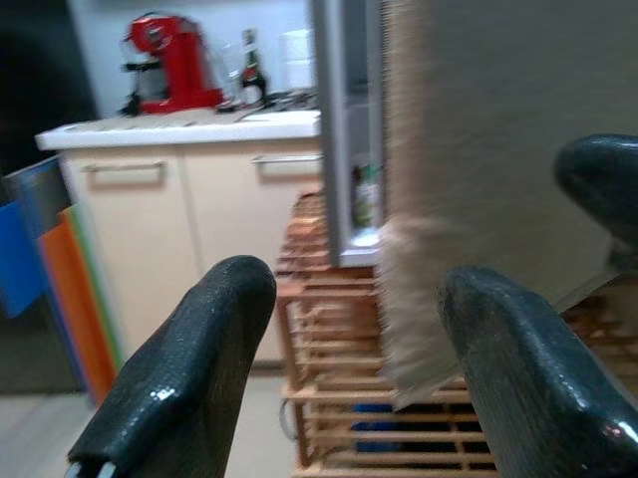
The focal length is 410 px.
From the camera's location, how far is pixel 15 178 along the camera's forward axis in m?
0.903

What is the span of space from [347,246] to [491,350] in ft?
1.597

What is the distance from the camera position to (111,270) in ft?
3.472

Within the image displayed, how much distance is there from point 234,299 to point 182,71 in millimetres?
1209

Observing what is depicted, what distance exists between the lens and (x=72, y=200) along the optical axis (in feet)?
3.309

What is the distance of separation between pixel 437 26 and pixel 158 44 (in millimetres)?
1056

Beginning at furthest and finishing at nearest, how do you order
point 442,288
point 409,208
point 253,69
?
1. point 253,69
2. point 409,208
3. point 442,288

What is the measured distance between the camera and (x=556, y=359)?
6.1 cm

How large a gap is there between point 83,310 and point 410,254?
105.8 cm

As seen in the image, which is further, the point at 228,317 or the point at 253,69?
the point at 253,69

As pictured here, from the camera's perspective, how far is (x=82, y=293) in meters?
1.055

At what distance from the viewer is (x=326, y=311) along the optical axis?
78.5 centimetres

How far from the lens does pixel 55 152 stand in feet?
3.212

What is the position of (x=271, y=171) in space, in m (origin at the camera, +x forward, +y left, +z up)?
(0.928, 0.115, 0.152)

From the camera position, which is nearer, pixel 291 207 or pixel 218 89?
pixel 291 207

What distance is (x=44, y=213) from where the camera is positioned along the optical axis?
0.954 meters

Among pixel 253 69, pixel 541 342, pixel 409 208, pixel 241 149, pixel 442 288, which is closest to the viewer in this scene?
pixel 541 342

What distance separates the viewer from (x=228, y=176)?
939mm

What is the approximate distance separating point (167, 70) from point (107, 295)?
638 millimetres

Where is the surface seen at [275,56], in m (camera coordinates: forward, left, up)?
(1.190, 0.137, 0.537)

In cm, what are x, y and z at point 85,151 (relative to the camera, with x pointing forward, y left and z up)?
(93.9, 55.2, 20.2)

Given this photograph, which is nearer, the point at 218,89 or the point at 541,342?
the point at 541,342

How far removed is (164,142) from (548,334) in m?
0.968
